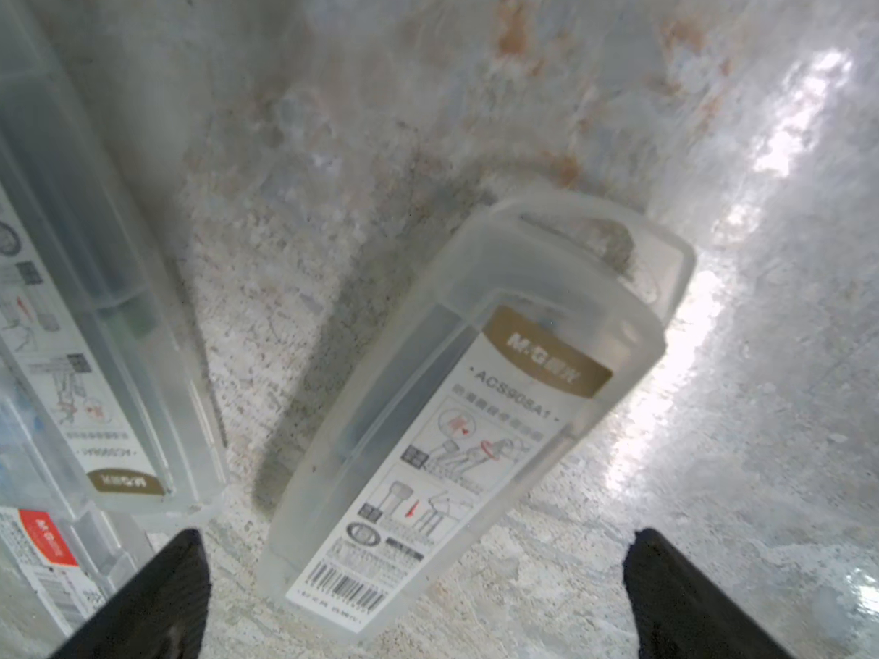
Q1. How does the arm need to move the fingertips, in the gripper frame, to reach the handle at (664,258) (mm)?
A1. 52 millimetres right / 47 millimetres up / 29 millimetres forward

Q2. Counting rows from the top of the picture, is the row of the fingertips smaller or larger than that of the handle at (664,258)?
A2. larger

